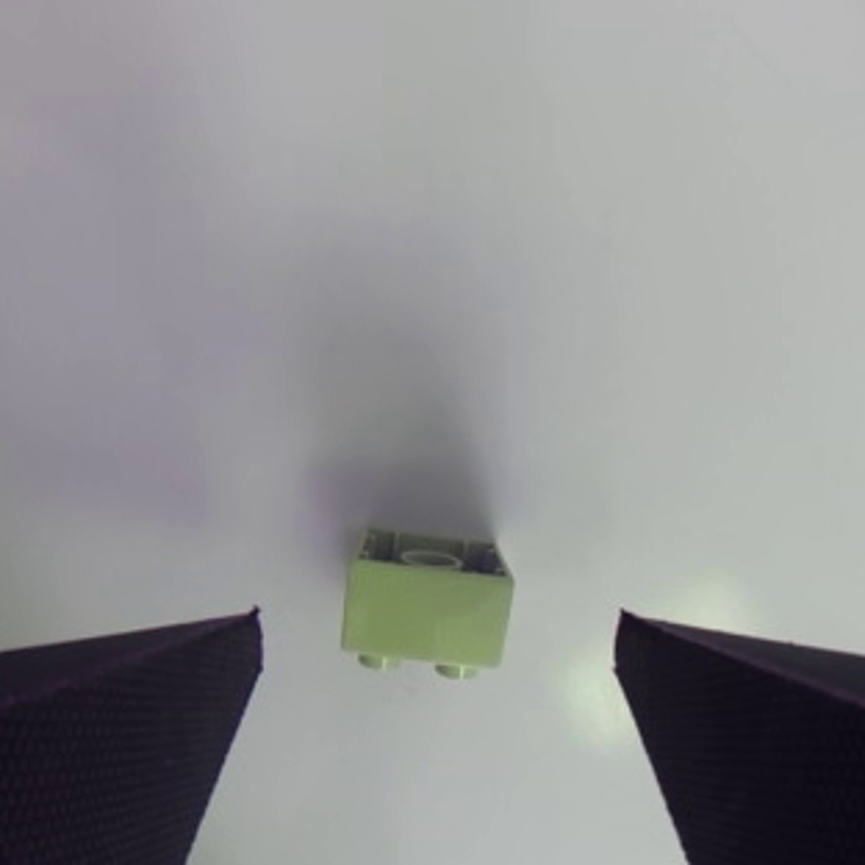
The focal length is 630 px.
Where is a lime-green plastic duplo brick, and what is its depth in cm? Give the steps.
Location: (431, 583)
Opposite edges: (348, 593), (508, 615)
Apparent size = √((508 − 348)² + (615 − 593)²) = 162 px
Real size ≈ 3.1 cm
Depth = focal length × real size / apparent size = 630 × 3.1 / 162 = 12.1 cm
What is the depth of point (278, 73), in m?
0.134
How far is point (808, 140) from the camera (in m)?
0.140
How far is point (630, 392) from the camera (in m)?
0.146
